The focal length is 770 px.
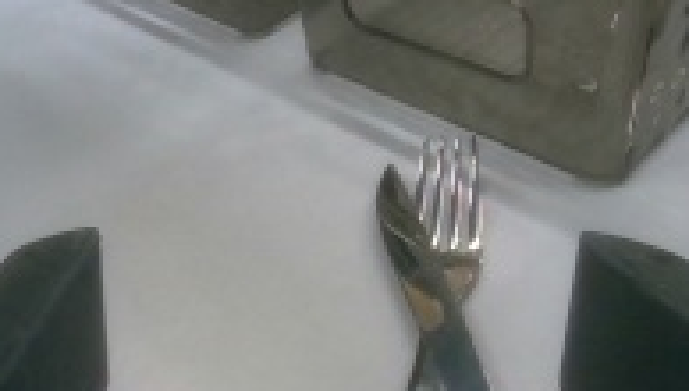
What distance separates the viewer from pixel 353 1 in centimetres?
31.2

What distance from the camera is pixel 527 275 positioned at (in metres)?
0.247

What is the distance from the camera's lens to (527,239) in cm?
25.9

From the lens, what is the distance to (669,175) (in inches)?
10.82

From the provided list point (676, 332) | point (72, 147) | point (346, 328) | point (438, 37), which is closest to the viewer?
point (676, 332)

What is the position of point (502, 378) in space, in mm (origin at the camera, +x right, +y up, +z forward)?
(44, -51, 220)

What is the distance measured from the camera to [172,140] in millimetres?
324

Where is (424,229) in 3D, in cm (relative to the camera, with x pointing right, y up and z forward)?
(2.6, -1.1, 26.2)

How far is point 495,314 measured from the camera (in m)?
0.236

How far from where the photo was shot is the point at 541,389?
0.216 metres

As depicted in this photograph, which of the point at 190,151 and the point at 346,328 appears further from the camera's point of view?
the point at 190,151

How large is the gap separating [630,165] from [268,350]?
13.7cm

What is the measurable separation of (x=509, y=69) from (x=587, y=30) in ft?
0.162

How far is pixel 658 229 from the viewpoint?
25.6 centimetres

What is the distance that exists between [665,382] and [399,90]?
242 millimetres

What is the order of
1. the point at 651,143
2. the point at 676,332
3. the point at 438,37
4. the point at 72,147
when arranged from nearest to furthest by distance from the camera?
1. the point at 676,332
2. the point at 651,143
3. the point at 438,37
4. the point at 72,147

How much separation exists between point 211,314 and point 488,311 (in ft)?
0.285

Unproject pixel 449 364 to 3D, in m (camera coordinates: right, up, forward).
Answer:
(0.028, -0.047, 0.215)

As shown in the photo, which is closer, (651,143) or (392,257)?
(392,257)

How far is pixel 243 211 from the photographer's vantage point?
0.932 ft

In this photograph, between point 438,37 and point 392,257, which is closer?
point 392,257

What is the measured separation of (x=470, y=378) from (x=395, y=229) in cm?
6.6

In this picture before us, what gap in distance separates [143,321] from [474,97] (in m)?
0.143
